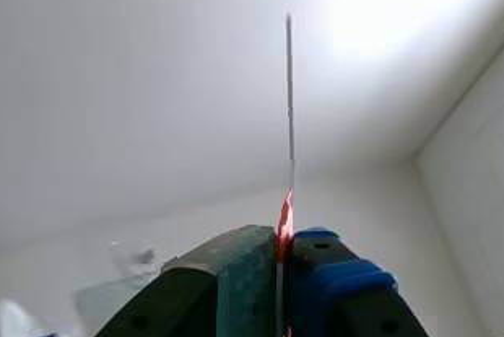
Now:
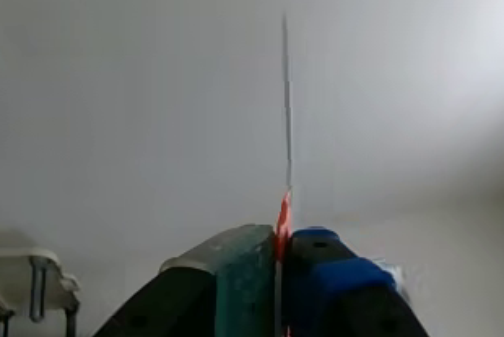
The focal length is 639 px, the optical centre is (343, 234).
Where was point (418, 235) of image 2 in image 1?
[309, 203]
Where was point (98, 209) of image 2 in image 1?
out of view
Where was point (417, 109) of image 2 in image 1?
[298, 76]
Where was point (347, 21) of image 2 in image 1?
out of view
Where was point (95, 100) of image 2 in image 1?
out of view
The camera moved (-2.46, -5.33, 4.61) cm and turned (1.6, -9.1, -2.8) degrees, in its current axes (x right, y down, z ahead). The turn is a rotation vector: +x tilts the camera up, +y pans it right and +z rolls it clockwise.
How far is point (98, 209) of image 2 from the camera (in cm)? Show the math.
In image 1: out of view, so can't triangulate
Depth by eye ≈ 197.3 cm
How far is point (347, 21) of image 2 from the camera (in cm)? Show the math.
In image 1: out of view, so can't triangulate
Depth by eye ≈ 144.2 cm
